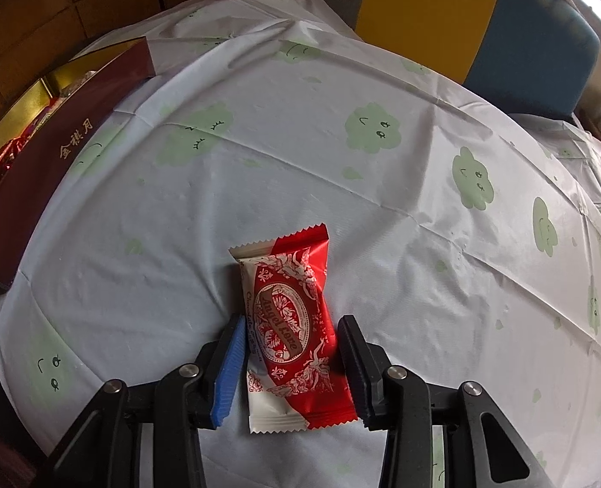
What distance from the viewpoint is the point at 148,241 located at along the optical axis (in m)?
0.131

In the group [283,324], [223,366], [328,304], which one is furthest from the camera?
[328,304]

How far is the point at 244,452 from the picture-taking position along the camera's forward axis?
0.301 feet

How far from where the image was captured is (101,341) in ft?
0.342

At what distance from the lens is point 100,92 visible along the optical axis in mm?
152

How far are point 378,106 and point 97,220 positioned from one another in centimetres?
23.6

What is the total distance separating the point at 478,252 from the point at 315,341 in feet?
0.429

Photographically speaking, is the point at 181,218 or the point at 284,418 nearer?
the point at 284,418

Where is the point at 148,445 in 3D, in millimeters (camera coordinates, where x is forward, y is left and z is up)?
(86, 76, -101)

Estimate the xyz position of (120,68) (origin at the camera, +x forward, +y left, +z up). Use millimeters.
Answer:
(161, 166, 168)

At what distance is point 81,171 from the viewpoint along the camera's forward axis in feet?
0.506

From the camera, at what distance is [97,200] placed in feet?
0.464

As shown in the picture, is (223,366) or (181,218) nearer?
(223,366)

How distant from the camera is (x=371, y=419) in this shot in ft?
0.193

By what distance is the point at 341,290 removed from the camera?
0.131 m

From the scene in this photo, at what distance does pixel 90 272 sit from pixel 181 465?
0.438ft

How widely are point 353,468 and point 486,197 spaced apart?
0.208 metres

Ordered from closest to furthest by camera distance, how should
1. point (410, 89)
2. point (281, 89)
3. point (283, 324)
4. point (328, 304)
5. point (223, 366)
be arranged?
point (223, 366) → point (283, 324) → point (328, 304) → point (281, 89) → point (410, 89)

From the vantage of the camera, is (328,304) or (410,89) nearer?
(328,304)

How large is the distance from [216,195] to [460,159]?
0.194m

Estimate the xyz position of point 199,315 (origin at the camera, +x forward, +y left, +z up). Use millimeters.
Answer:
(118, 49, -35)

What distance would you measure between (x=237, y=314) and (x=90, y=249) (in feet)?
0.353

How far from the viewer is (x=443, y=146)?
7.40 inches
